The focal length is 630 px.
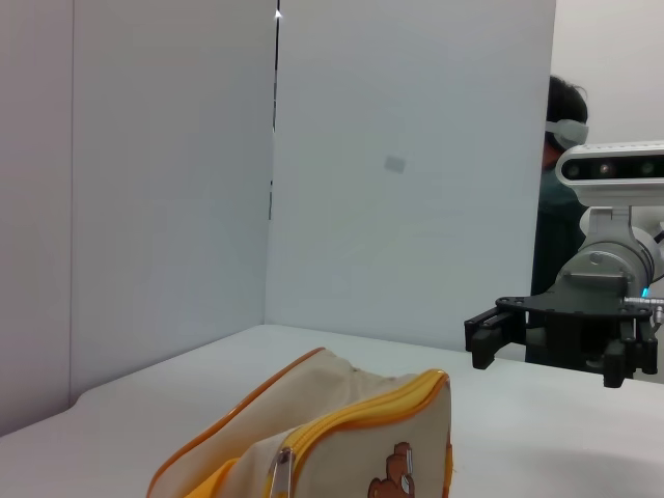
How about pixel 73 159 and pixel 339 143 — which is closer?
pixel 73 159

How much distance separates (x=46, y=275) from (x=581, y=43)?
6.781 feet

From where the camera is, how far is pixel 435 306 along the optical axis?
93.8cm

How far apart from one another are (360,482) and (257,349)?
1.938 ft

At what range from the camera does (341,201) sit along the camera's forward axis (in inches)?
38.58

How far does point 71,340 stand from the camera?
64.4 centimetres

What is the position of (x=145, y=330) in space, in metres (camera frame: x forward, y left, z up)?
(0.758, 0.214, -0.094)

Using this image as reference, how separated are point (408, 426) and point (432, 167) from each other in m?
0.64

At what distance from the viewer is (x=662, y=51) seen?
6.830ft

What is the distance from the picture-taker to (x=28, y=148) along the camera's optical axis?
573 mm

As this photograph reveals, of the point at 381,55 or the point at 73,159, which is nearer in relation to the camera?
the point at 73,159

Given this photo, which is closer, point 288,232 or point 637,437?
point 637,437

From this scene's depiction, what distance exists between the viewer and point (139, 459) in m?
0.52

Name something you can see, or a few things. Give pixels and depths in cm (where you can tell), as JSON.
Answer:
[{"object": "headset", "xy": [565, 134]}, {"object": "bag", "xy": [343, 440], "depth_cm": 27.7}]

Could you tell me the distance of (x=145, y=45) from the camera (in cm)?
71.0

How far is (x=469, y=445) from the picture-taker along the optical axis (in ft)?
1.89

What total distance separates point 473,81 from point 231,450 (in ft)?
2.37

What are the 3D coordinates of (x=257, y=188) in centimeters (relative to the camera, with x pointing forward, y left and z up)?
(98.4, 10.5, 10.0)
